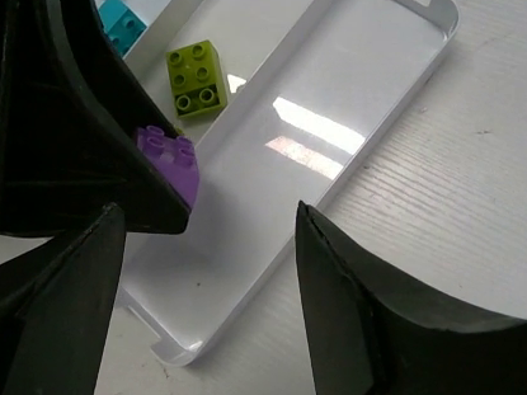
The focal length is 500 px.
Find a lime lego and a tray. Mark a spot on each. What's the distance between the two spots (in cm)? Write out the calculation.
Lime lego: pixel (194, 78), depth ≈ 32.5 cm
Tray: pixel (420, 65), depth ≈ 30.7 cm
Difference in the image plane ≈ 14.1 cm
Depth difference = 32.5 - 30.7 = 1.8 cm
Distance = sqrt(difference in the image plane^2 + depth difference^2) = sqrt(14.1^2 + 1.8^2) = 14.2 cm
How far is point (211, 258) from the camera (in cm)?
32.0
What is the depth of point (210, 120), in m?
0.336
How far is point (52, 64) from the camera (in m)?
0.171
